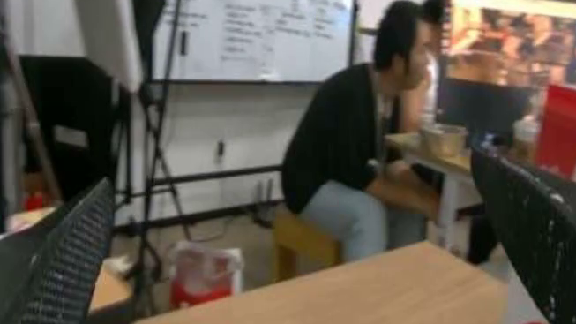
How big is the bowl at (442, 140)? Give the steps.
Real span ≈ 14.3 cm
Edges: (421, 138), (464, 143)
Span in pixels = √((464 - 421)² + (143 - 138)²) = 43 px
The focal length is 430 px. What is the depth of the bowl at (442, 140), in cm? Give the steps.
Distance = focal length × real span / span in pixels = 430 × 14.3 / 43 = 143.0 cm
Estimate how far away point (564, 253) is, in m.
0.085
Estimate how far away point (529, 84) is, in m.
1.396
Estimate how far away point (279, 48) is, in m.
2.728
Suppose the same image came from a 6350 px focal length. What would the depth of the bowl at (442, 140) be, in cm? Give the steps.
Distance = focal length × real span / span in pixels = 6350 × 14.3 / 43 = 2111.7 cm
